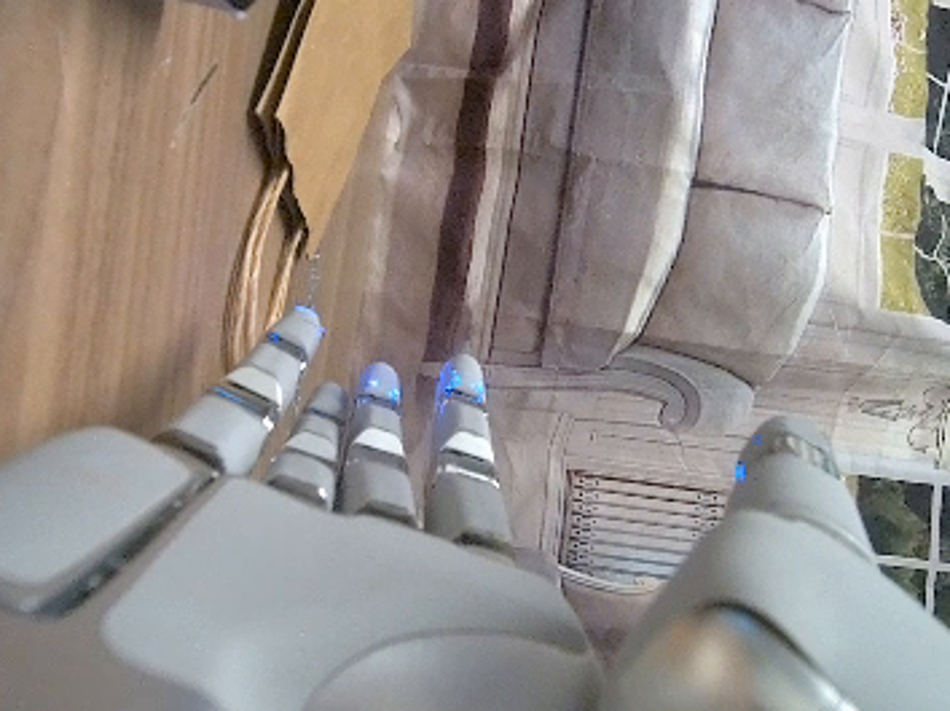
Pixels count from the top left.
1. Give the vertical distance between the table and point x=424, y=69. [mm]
27 mm
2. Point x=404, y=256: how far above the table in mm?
37 mm
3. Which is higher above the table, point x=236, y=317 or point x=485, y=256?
point x=485, y=256
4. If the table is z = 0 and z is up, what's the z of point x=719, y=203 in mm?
326 mm
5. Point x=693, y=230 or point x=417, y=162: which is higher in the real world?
point x=693, y=230
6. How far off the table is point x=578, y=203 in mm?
196 mm
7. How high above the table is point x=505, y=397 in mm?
161 mm
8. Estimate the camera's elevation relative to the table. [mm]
80 mm
